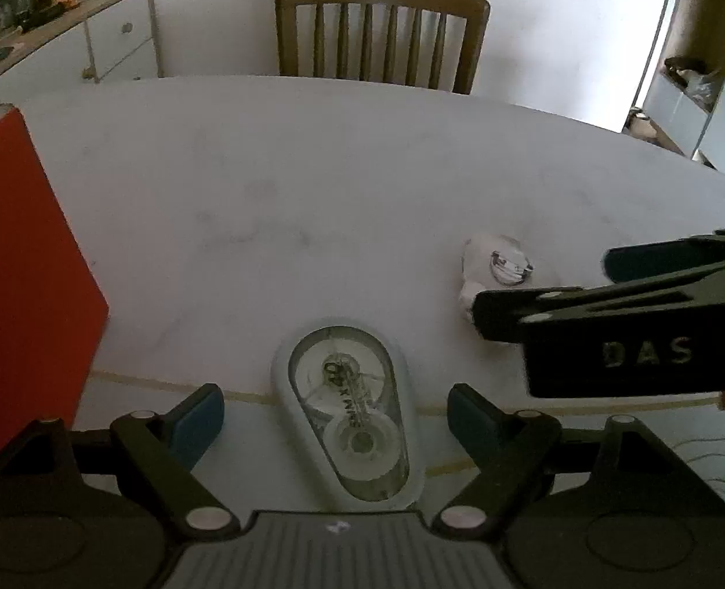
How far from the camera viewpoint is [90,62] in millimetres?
588

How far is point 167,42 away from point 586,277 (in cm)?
105.7

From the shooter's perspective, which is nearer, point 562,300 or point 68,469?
point 68,469

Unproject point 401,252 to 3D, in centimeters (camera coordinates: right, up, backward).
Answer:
(1.9, 2.1, -21.7)

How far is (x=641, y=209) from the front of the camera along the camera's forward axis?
272 millimetres

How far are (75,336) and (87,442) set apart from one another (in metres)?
0.081

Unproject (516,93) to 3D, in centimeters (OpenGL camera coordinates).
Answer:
(40.1, 50.9, -97.9)

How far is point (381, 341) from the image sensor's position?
0.163m

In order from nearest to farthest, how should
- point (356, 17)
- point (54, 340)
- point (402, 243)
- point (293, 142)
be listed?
point (54, 340) → point (402, 243) → point (293, 142) → point (356, 17)

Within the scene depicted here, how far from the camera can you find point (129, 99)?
0.319 metres

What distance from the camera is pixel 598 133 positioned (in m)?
0.345

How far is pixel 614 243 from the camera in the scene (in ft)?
0.790

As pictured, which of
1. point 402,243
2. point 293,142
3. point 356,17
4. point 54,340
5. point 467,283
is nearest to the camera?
point 54,340

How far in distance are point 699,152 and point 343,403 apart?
266.2cm

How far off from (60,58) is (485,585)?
79.3 cm

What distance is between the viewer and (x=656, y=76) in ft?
6.663

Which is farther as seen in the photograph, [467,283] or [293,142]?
[293,142]

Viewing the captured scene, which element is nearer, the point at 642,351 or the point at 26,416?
the point at 642,351

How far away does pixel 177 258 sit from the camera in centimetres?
20.2

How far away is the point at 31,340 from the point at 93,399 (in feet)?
0.142

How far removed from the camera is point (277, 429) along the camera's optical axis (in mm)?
152

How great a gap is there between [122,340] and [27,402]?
2.38 inches

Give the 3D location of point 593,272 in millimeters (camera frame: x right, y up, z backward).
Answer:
(131, 12, -222)
